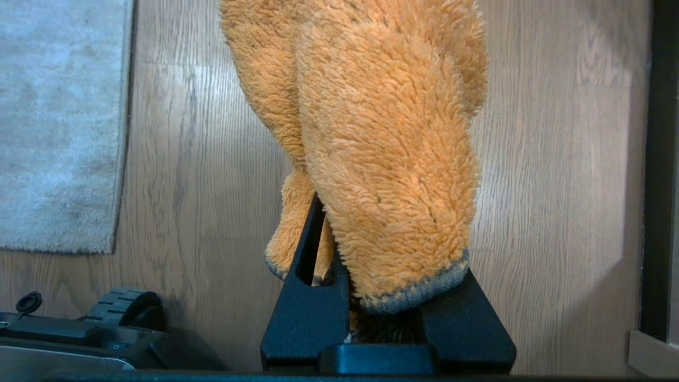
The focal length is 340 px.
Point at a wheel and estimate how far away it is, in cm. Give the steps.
Location: (128, 306)
Endpoints: (96, 304), (162, 311)
Size in pixels = sqrt((162 - 96)**2 + (311 - 304)**2) = 66 px
Actual size ~ 9.8 cm
Depth = focal length * actual size / size in pixels = 340 * 9.8 / 66 = 50.5 cm
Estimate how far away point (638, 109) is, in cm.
59.6
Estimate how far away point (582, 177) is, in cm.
59.1
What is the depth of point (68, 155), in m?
0.593
